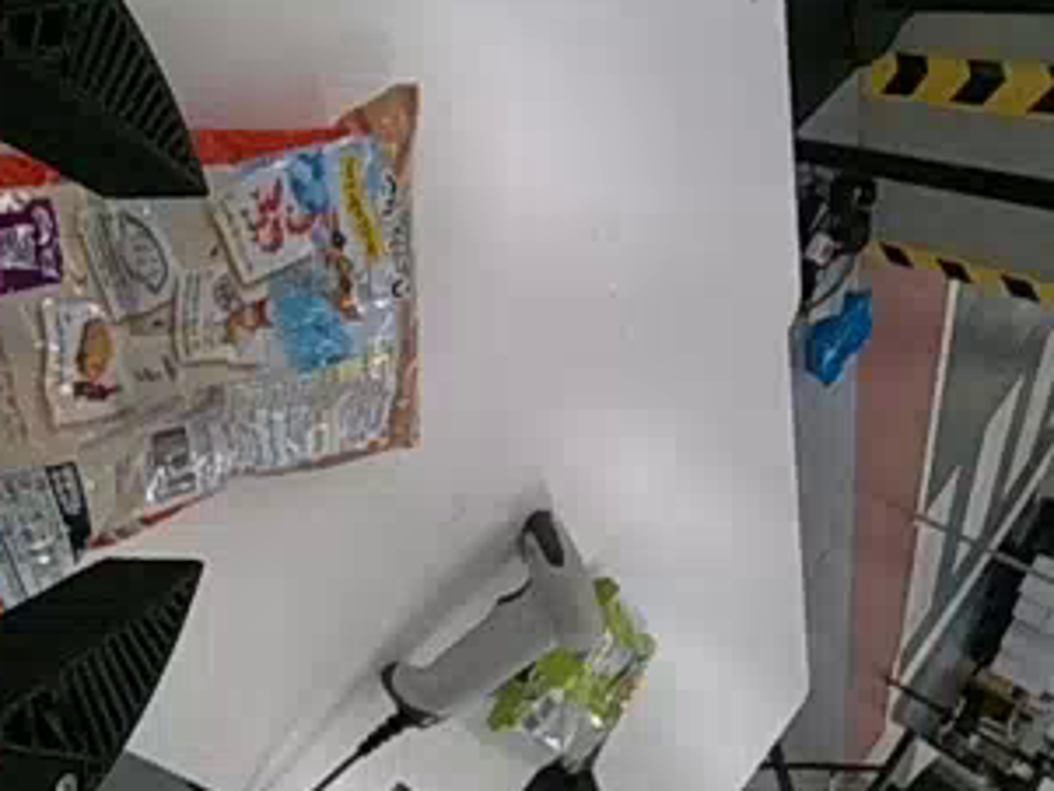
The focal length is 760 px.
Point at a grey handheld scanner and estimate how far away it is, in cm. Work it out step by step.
Location: (544, 617)
Opposite edges: (427, 723), (582, 561)
Apparent span = √((582 − 427)² + (723 − 561)²) = 224 px
Actual span ≈ 14.2 cm
Depth = focal length × actual span ÷ apparent span = 760 × 14.2 ÷ 224 = 48.2 cm
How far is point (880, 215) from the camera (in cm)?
245.3
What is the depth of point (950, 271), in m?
2.398
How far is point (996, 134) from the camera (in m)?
2.055
